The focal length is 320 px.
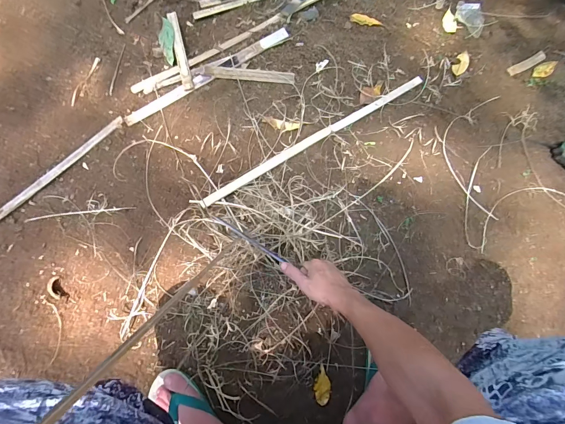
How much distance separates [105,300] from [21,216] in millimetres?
311

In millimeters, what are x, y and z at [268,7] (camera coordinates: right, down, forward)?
(-39, -574, 897)

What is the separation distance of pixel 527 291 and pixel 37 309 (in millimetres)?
1129

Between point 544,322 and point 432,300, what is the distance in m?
0.266

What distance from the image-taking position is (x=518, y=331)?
28.96 inches

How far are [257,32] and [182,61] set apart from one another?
0.721 feet

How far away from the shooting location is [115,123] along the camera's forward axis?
848mm

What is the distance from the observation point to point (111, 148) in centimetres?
83.5

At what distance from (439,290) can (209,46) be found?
885mm

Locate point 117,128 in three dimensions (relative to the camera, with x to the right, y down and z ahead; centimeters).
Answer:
(-43.6, -22.2, 84.6)

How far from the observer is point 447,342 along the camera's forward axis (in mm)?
717

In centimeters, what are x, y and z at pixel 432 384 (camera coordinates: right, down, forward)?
(16.5, 19.0, 35.3)

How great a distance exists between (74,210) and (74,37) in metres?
0.530

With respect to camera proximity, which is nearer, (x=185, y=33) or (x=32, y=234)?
(x=32, y=234)

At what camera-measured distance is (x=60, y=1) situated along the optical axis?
978 millimetres

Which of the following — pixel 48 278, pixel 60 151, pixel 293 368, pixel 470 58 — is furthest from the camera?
pixel 470 58

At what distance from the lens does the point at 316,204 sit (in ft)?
2.631

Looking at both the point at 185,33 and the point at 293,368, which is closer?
the point at 293,368

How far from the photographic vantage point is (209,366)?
0.672 meters

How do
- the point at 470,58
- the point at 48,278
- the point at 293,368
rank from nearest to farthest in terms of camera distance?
the point at 293,368, the point at 48,278, the point at 470,58

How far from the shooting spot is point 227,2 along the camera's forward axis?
90.3 cm

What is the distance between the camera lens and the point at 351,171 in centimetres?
82.9
